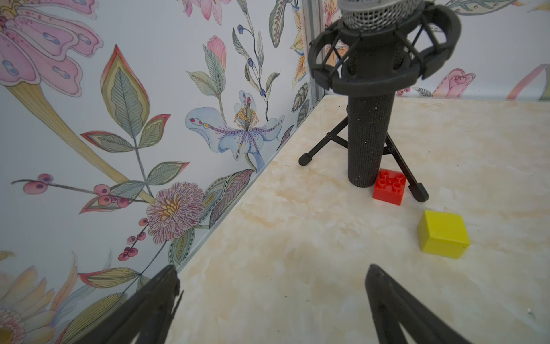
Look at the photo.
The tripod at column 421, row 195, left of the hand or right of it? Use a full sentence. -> To center on the tripod at column 421, row 195, the arm must translate right.
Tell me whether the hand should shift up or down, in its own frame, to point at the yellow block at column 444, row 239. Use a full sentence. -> In the gripper's own frame, pointing straight at the yellow block at column 444, row 239 requires the gripper to move down.
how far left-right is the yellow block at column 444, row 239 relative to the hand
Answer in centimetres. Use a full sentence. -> The left/right displacement of the yellow block at column 444, row 239 relative to the tool tip is 15.8cm to the right.
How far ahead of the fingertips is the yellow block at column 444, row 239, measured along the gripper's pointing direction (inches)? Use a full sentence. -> Projected onto the approach axis, the distance from the fingertips to the yellow block at column 444, row 239 comes to 2.6in.
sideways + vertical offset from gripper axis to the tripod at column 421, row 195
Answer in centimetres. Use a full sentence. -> To center the tripod at column 421, row 195 on the tool axis, the gripper moves 17.7cm to the right and 4.3cm down.
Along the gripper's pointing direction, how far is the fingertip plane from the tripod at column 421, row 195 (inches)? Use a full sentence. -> The remaining forward travel before the fingers are even with the tripod at column 421, row 195 is 5.0in.
